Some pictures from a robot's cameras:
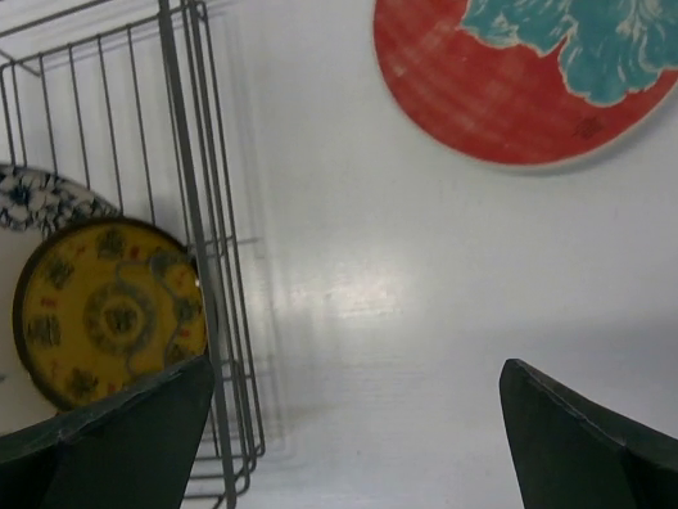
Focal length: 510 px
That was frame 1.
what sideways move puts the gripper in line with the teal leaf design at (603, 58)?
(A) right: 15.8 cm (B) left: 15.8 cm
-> A
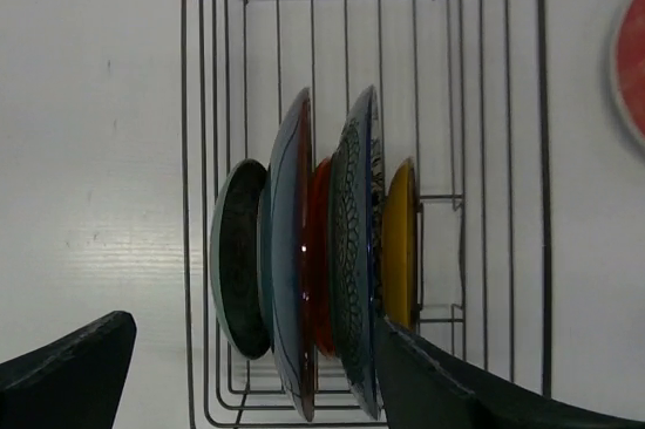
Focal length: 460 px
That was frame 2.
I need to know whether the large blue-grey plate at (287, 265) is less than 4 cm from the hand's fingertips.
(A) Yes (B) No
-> B
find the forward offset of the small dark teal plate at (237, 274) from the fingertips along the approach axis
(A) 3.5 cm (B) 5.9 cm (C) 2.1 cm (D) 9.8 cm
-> D
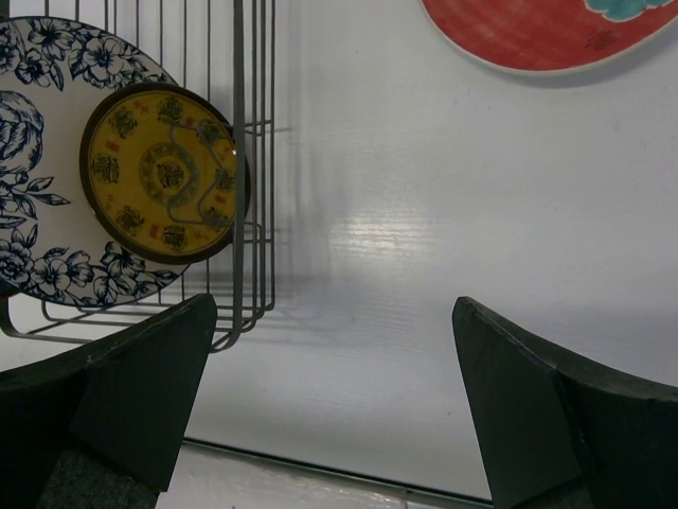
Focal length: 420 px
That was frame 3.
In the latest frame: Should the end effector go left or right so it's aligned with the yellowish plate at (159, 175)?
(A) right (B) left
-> B
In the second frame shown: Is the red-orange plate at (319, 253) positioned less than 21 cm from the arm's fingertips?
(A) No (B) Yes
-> B
